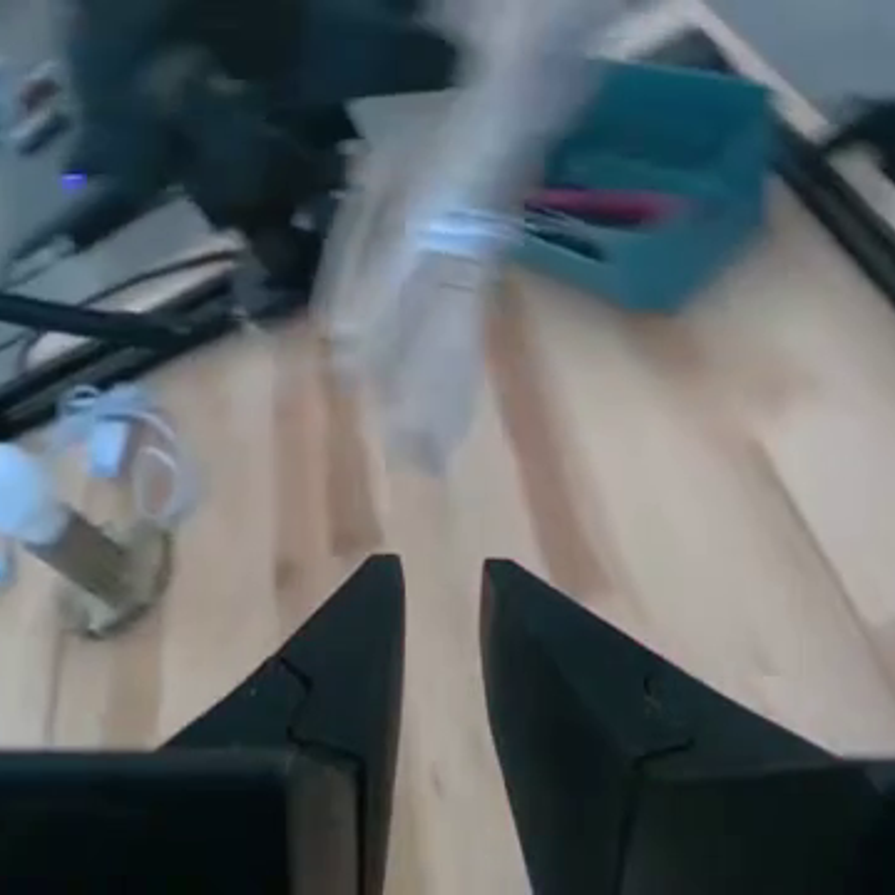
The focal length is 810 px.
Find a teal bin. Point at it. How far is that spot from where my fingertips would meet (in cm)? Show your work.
Where the fingertips would meet: pixel (445, 588), depth ≈ 10.9 cm
Teal bin: pixel (672, 135), depth ≈ 56.0 cm
Ahead = object depth - fingertip depth = 56.0 - 10.9 = 45.1 cm
Right of the fingertips ≈ 20.3 cm
Down from the fingertips ≈ -23.9 cm
Distance = sqrt(ahead^2 + right^2 + down^2) = sqrt(45.1^2 + 20.3^2 + (-23.9)^2) = 54.9 cm
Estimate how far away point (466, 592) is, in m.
0.464
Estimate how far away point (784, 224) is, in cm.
51.4
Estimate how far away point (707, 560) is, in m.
0.410
